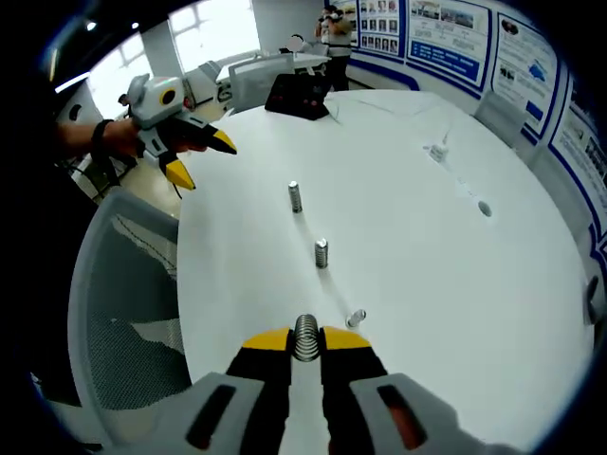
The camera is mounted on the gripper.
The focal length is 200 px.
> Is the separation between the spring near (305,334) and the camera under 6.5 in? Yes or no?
Yes
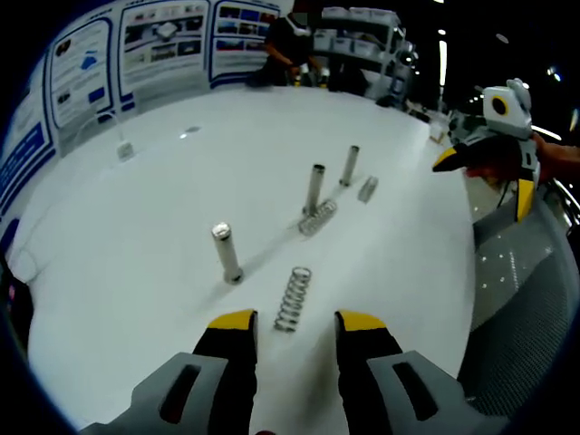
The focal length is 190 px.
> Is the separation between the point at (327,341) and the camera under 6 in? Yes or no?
Yes
